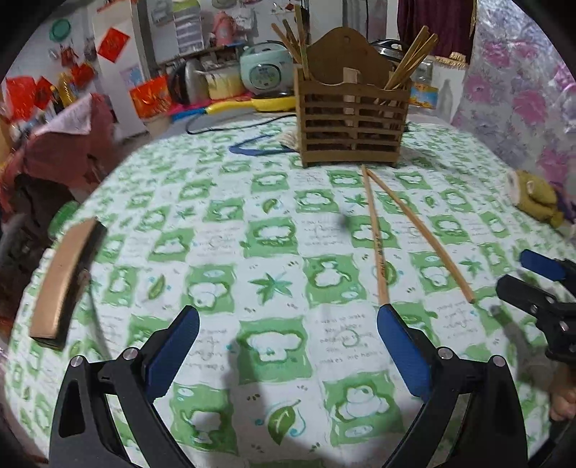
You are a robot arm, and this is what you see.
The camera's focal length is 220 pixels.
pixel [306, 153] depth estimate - 0.269 meters
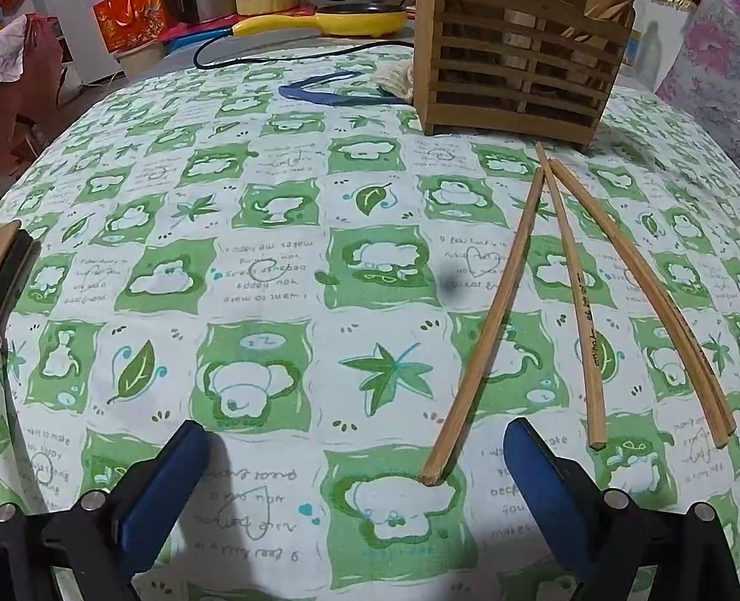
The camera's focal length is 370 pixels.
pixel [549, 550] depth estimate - 0.086 meters
